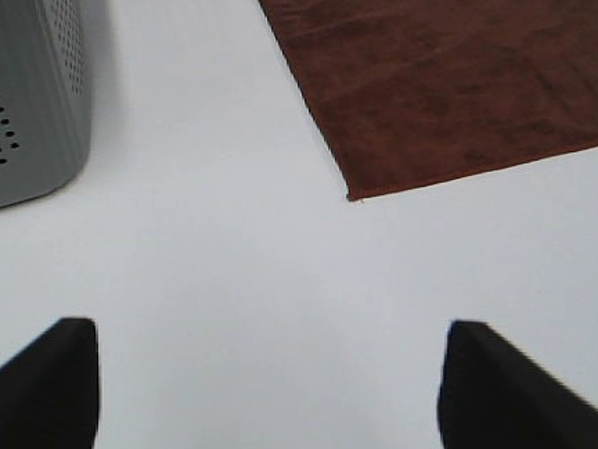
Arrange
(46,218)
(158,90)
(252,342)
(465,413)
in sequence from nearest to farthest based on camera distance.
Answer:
(465,413), (252,342), (46,218), (158,90)

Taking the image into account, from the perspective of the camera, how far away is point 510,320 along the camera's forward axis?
417 millimetres

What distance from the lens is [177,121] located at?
51.2 cm

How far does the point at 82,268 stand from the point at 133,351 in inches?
2.76

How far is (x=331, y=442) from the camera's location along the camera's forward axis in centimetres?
36.9

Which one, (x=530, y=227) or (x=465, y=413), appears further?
(x=530, y=227)

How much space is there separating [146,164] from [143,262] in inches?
3.36

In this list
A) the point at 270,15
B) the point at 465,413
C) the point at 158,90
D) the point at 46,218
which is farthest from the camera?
the point at 270,15

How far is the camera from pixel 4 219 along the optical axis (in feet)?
1.479

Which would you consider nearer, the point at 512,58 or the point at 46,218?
the point at 46,218

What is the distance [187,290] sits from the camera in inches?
16.65

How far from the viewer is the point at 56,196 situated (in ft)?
1.524

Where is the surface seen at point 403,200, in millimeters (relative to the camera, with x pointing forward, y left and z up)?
(472, -72, 17)

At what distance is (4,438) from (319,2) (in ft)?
1.892

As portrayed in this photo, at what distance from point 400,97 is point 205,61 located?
162mm

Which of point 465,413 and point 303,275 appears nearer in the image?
point 465,413

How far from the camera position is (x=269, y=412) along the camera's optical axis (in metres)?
0.378

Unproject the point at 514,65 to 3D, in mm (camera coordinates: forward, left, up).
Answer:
(560, -175, 129)

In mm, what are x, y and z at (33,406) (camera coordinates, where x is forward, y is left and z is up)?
(90, 35, -24)

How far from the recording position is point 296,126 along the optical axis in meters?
0.513

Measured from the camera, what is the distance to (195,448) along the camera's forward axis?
14.35 inches

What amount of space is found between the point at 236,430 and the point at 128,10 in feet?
1.283

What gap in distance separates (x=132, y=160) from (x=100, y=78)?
96 millimetres
